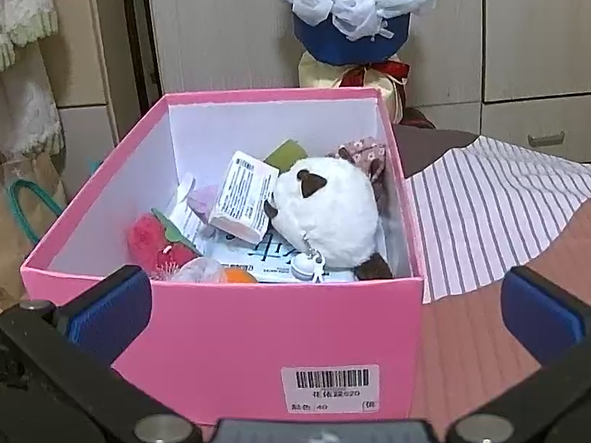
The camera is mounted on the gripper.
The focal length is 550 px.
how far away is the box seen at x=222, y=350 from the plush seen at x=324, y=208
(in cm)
Straight line: 14.6 centimeters.
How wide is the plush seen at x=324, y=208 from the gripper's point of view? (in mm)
Around 74 millimeters across.
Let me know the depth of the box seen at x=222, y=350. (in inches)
It's 10.0 inches away.
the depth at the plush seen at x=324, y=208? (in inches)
Approximately 14.9 inches.
